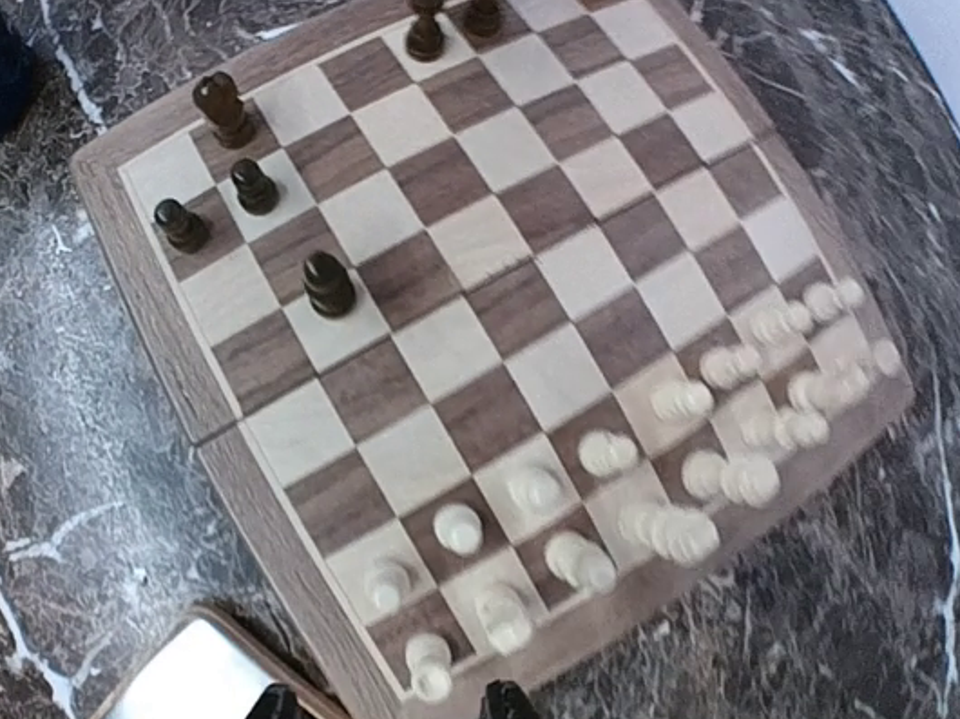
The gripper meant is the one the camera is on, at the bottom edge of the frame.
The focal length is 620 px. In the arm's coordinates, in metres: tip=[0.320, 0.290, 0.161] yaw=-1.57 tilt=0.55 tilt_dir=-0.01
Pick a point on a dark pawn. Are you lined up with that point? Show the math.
Dark pawn: pixel (254, 185)
Going straight down, the gripper lands at: (391, 591)
Offset right in the image ≈ -0.048 m
Offset up in the image ≈ 0.138 m
Image right, in the arm's axes = (cos(yaw), sin(yaw)) = (cos(-1.57), sin(-1.57)) = (0.001, -1.000)
Image up, in the arm's axes = (-sin(yaw), cos(yaw)) = (1.000, 0.001)
Move = offset right × image right + offset up × image up = -0.048 × (0.001, -1.000) + 0.138 × (1.000, 0.001) = (0.138, 0.048) m
Target = tip + move = (0.320, 0.290) + (0.138, 0.048) = (0.458, 0.338) m
Length of the move = √(0.138² + 0.048²) = 0.146 m
Lined up (within 0.02 m)? 0.146 ≥ 0.02, so no
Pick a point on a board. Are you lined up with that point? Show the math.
Board: pixel (564, 209)
Going straight down, the gripper lands at: (391, 591)
Offset right in the image ≈ 0.068 m
Offset up in the image ≈ 0.137 m
Image right, in the arm's axes = (cos(yaw), sin(yaw)) = (cos(-1.57), sin(-1.57)) = (0.001, -1.000)
Image up, in the arm's axes = (-sin(yaw), cos(yaw)) = (1.000, 0.001)
Move = offset right × image right + offset up × image up = 0.068 × (0.001, -1.000) + 0.137 × (1.000, 0.001) = (0.137, -0.068) m
Target = tip + move = (0.320, 0.290) + (0.137, -0.068) = (0.457, 0.222) m
Length of the move = √(0.137² + (-0.068)²) = 0.153 m
Lined up (within 0.02 m)? 0.153 ≥ 0.02, so no
